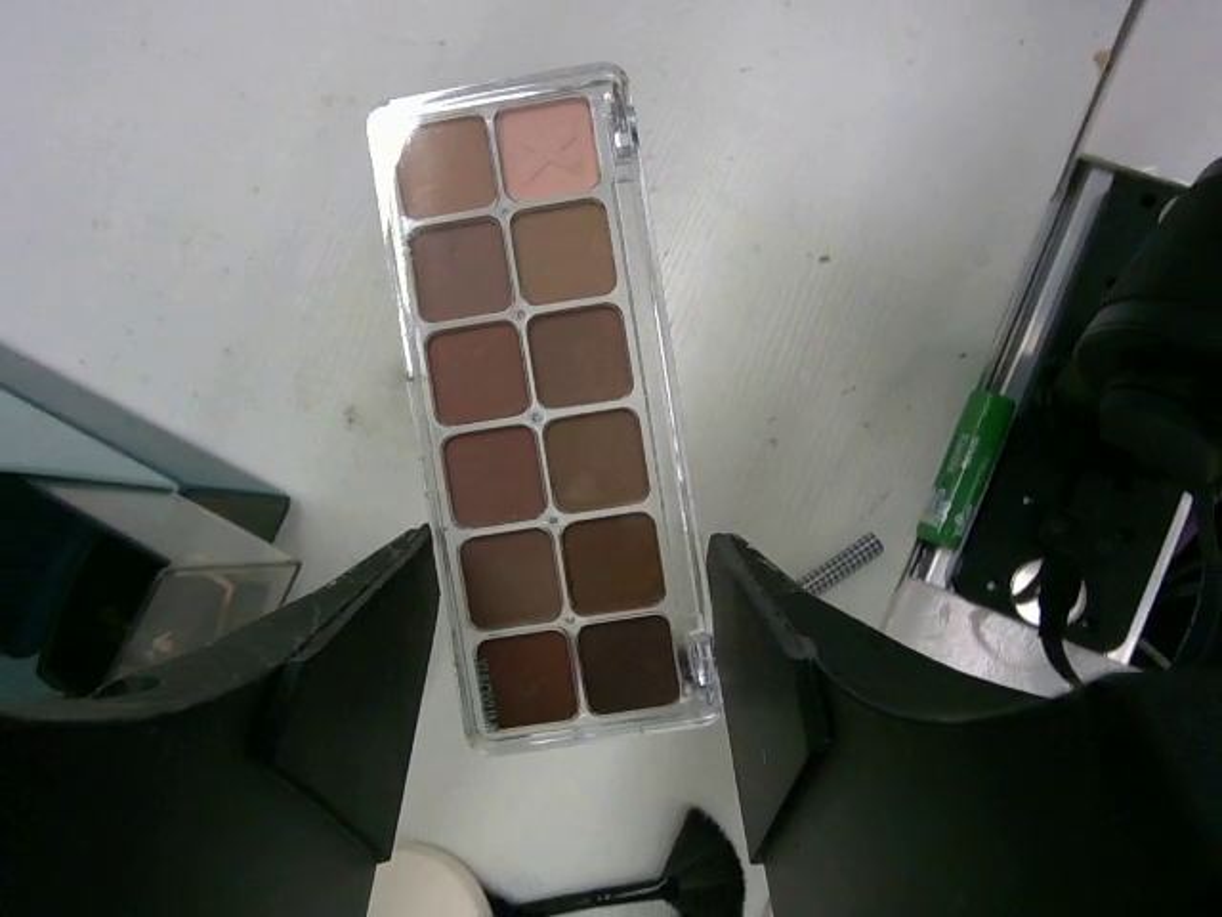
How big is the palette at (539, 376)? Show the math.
Actual size ≈ 13.0 cm
Endpoints: (495, 85), (594, 736)
Size in pixels = √((594 − 495)² + (736 − 85)²) = 658 px
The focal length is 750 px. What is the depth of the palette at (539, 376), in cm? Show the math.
Depth = focal length × actual size ÷ size in pixels = 750 × 13.0 ÷ 658 = 14.8 cm
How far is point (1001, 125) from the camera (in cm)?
34.3
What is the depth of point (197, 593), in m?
0.23
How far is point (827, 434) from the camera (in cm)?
33.9
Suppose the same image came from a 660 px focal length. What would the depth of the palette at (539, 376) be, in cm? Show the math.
Depth = focal length × actual size ÷ size in pixels = 660 × 13.0 ÷ 658 = 13.0 cm
